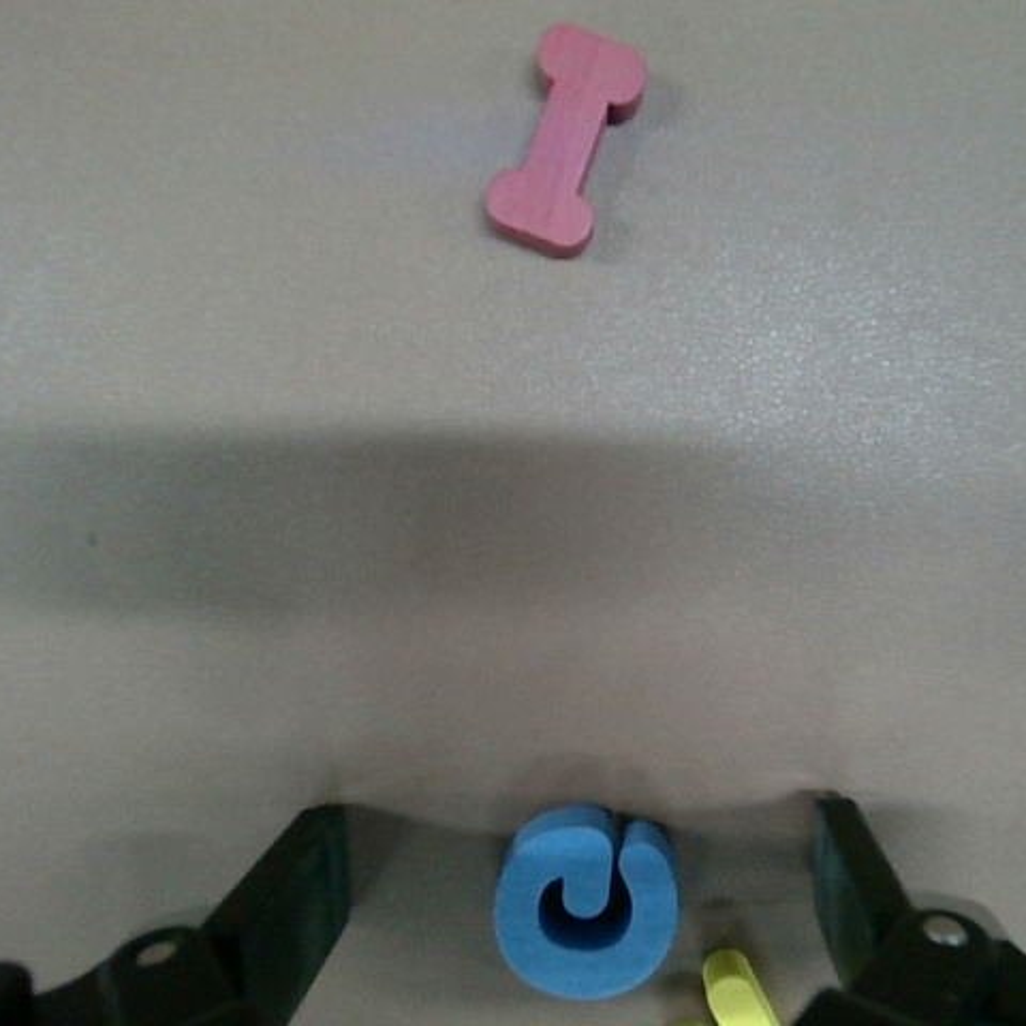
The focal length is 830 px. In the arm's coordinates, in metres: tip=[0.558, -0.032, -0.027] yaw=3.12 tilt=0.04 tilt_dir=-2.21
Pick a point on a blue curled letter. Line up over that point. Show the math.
Blue curled letter: at (586, 898)
Going straight down, the gripper lands at: (582, 817)
Error right in the image ≈ 0.002 m
Error up in the image ≈ -0.004 m
Image right, in the arm's axes = (cos(yaw), sin(yaw)) = (cos(3.12), sin(3.12)) = (-1.000, 0.022)
Image up, in the arm's axes = (-sin(yaw), cos(yaw)) = (-0.022, -1.000)
Move = error right × image right + error up × image up = 0.002 × (-1.000, 0.022) + (-0.004) × (-0.022, -1.000) = (-0.002, 0.004) m
New position = tip + move = (0.558, -0.032) + (-0.002, 0.004) = (0.556, -0.028) m
Distance to move = √((-0.002)² + 0.004²) = 0.004 m
Lined up already (within 0.02 m)? 0.004 < 0.02, so yes
